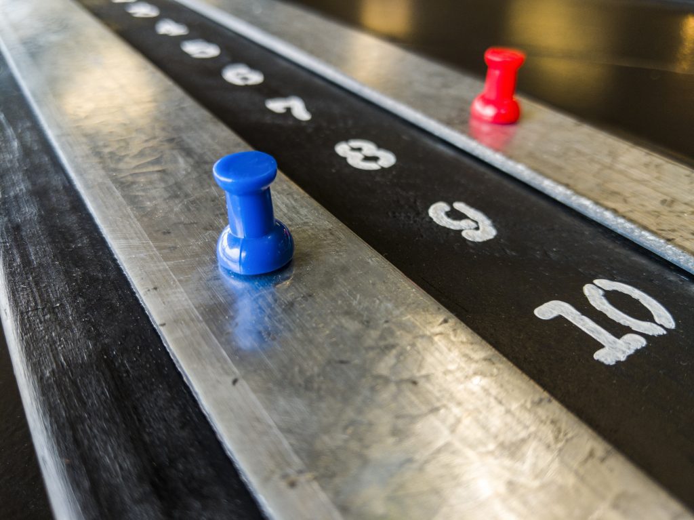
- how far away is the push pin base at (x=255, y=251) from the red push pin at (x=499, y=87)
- 8.5 centimeters
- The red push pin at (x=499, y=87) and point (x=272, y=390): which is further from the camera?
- the red push pin at (x=499, y=87)
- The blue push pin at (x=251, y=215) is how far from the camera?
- 13.0 centimeters
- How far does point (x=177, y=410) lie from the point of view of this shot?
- 11.8 centimeters
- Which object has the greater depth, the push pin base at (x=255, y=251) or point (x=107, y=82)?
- point (x=107, y=82)
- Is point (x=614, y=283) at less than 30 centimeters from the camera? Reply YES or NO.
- YES
